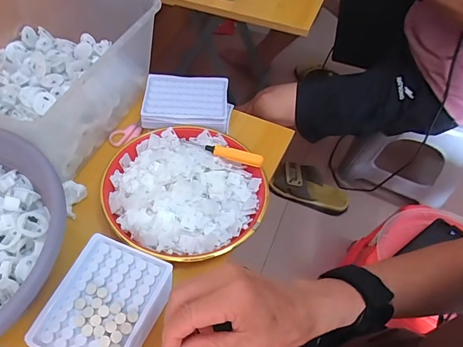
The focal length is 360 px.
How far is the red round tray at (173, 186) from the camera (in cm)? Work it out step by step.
Edges: (100, 195), (267, 195)
Real span ≈ 22.7 cm
Span in the image = 267 - 100 = 167 px
Depth = focal length * real span / span in the image = 360 * 22.7 / 167 = 48.9 cm
